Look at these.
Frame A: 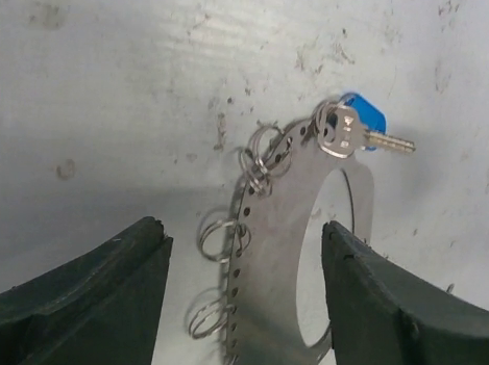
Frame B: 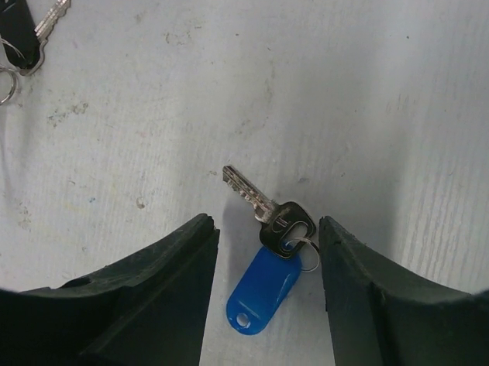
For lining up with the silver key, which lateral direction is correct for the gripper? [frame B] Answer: left
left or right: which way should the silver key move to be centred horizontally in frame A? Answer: left
